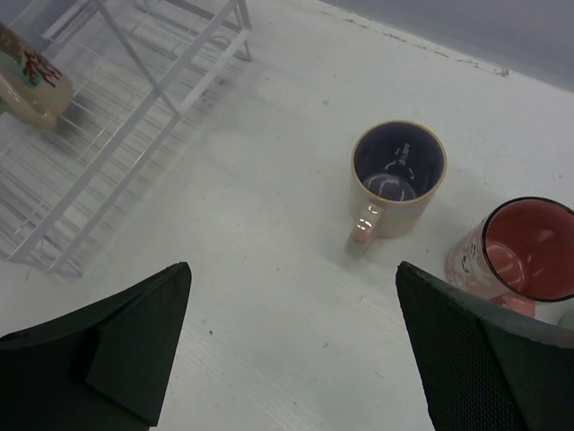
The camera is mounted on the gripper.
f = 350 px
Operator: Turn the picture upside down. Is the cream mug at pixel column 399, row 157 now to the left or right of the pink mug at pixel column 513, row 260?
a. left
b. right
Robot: b.
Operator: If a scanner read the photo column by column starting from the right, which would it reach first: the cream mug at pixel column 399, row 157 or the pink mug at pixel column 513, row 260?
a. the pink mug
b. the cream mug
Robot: a.
